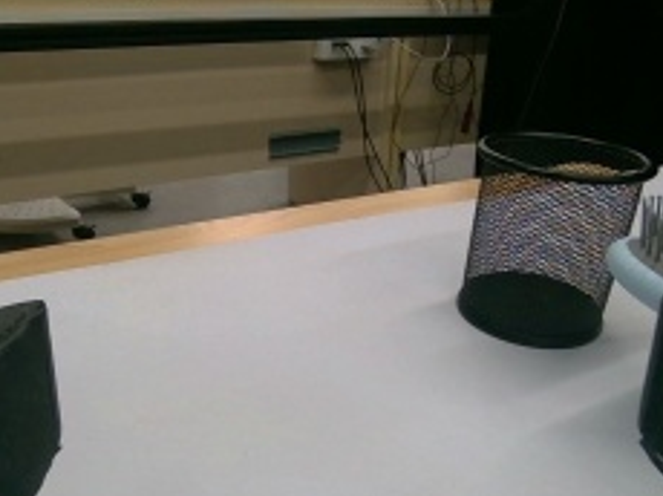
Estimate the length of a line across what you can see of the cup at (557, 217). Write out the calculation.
Real span ≈ 12.5 cm
Edges: (540, 347), (569, 136)
Span in pixels = √((569 − 540)² + (347 − 136)²) = 213 px
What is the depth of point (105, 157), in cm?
145.3
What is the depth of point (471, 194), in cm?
63.4
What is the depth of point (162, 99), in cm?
144.4
